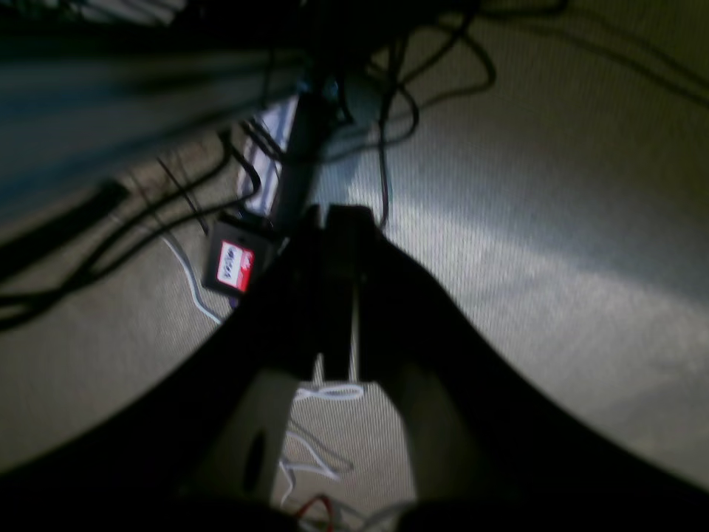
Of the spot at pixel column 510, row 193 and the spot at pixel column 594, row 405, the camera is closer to the spot at pixel column 510, row 193.
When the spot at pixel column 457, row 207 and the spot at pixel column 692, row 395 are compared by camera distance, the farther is the spot at pixel column 692, row 395.
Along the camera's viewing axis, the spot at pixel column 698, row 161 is 410 millimeters out.
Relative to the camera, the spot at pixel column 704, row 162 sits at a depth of 409 millimeters.
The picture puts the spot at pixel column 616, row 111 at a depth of 400 millimeters.
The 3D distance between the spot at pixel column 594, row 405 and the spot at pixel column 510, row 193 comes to 335 millimeters.
